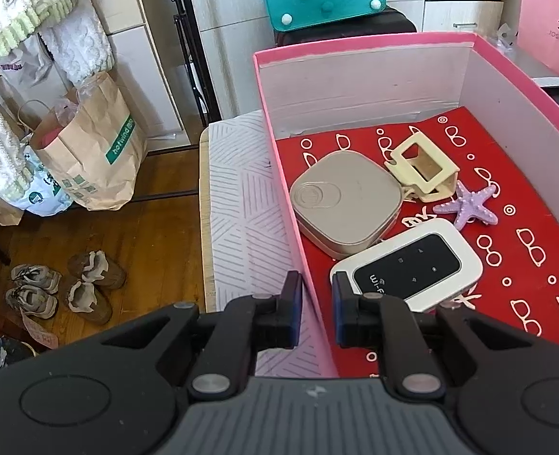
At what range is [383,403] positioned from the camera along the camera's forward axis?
0.056 metres

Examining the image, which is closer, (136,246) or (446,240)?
(446,240)

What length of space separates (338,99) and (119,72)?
1043 mm

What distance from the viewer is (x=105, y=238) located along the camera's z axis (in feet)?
3.879

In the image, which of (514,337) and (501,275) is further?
(501,275)

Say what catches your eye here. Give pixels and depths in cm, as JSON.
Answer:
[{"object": "purple starfish", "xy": [469, 210], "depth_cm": 24.0}, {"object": "white wifi router", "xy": [410, 272], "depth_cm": 22.3}, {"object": "beige square case", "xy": [347, 202], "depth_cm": 24.9}]

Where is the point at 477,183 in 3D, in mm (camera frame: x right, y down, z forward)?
(161, -34, 259)

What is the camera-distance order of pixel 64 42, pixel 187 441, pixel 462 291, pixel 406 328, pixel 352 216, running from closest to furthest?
pixel 187 441
pixel 406 328
pixel 462 291
pixel 352 216
pixel 64 42

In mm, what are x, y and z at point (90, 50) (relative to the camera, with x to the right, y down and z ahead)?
(-583, -511, 872)

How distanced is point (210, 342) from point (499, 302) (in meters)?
0.206

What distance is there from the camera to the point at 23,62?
2.807ft

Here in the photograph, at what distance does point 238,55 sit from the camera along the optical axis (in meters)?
0.978

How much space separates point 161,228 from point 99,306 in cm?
34.4

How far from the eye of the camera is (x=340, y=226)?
24.1 centimetres

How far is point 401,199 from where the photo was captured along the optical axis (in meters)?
0.246

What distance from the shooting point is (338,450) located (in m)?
0.047

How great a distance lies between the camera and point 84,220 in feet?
4.087

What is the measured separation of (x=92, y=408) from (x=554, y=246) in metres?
0.282
